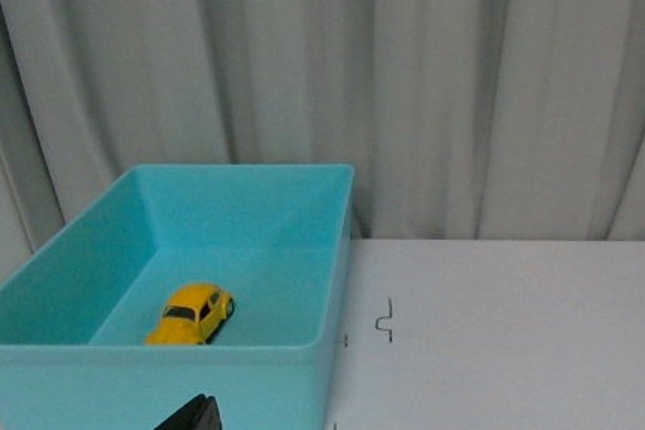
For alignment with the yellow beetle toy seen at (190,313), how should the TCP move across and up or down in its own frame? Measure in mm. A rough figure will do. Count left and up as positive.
178, -204

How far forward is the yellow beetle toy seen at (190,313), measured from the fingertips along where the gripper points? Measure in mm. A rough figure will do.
331

